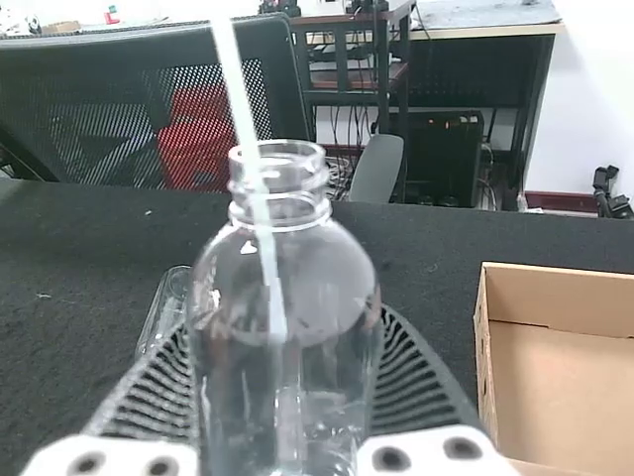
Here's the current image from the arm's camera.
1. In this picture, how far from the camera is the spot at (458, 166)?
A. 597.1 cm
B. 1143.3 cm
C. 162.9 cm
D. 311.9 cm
C.
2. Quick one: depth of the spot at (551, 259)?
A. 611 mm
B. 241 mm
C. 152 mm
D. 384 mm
D.
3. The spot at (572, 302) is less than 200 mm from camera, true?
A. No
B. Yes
A.
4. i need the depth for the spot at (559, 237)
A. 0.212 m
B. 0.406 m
B.
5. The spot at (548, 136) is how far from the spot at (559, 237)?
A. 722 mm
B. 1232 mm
B.
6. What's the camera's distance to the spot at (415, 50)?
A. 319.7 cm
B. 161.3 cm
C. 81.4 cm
B.
